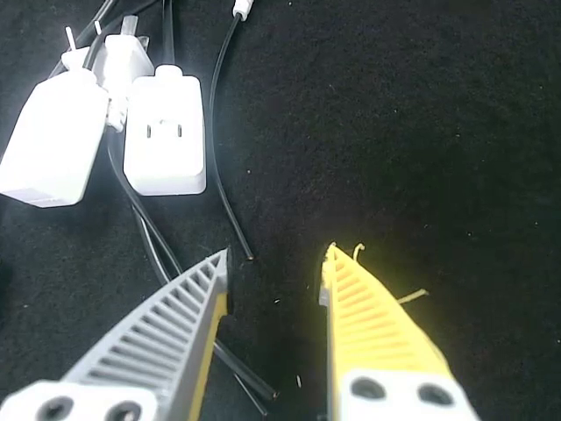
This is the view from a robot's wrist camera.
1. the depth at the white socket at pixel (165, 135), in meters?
0.159 m
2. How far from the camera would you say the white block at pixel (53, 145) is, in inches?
5.9 in
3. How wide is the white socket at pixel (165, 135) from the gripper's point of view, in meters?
0.031 m
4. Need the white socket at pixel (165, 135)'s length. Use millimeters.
58 mm
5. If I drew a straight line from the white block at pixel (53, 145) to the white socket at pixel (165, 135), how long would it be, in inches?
1.6 in
